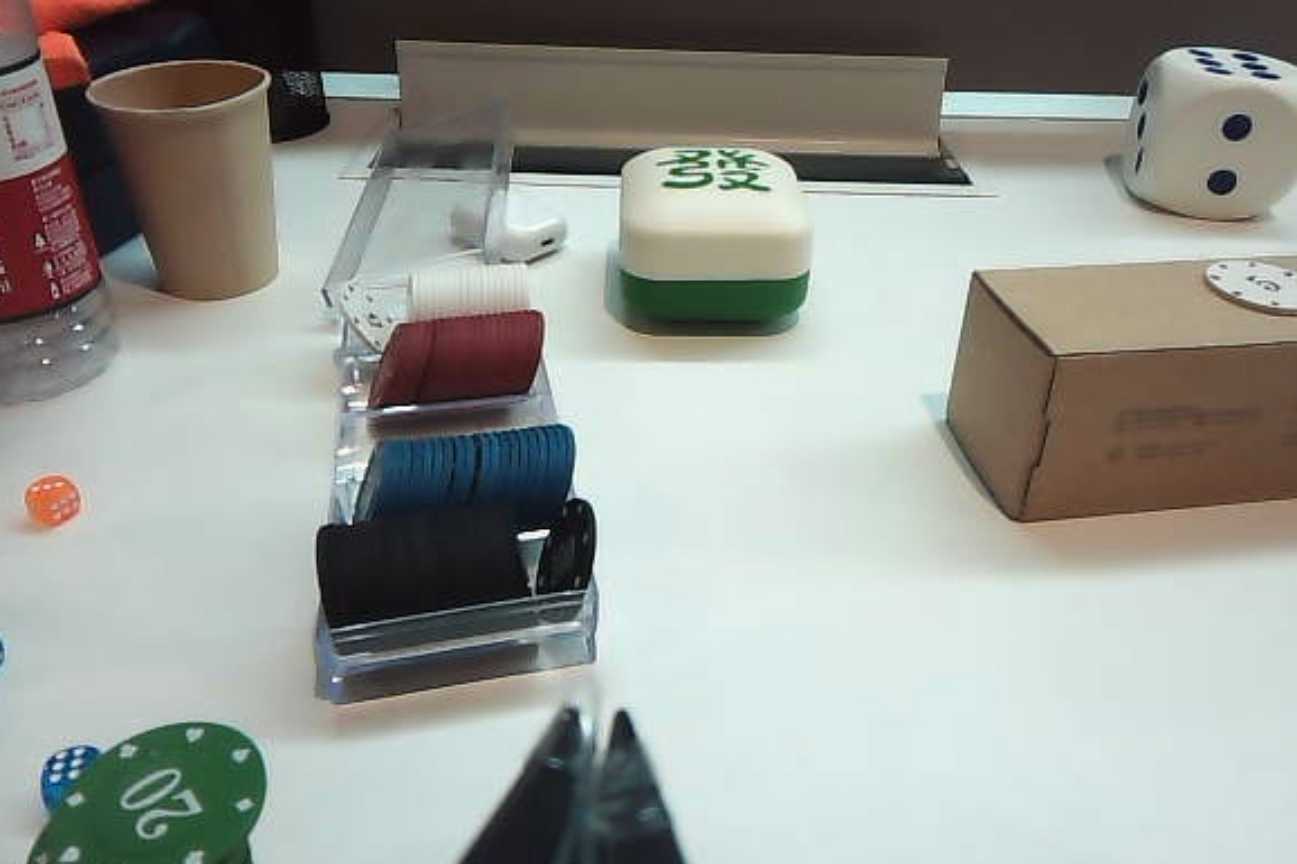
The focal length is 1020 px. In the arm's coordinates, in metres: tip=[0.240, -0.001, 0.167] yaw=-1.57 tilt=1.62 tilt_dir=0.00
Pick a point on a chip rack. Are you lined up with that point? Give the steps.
Chip rack: pixel (458, 544)
Spot straight below the gripper: below the picture
Offset right in the picture ≈ -0.055 m
Offset up in the picture ≈ 0.156 m
Picture right, in the arm's axes = (cos(yaw), sin(yaw)) = (cos(-1.57), sin(-1.57)) = (0.001, -1.000)
Picture up, in the arm's axes = (-sin(yaw), cos(yaw)) = (1.000, 0.001)
Move = offset right × picture right + offset up × picture up = -0.055 × (0.001, -1.000) + 0.156 × (1.000, 0.001) = (0.156, 0.055) m
Goal = tip + move = (0.240, -0.001) + (0.156, 0.055) = (0.396, 0.054) m
Distance to move = √(0.156² + 0.055²) = 0.165 m
Lined up (within 0.02 m)? 0.165 ≥ 0.02, so no
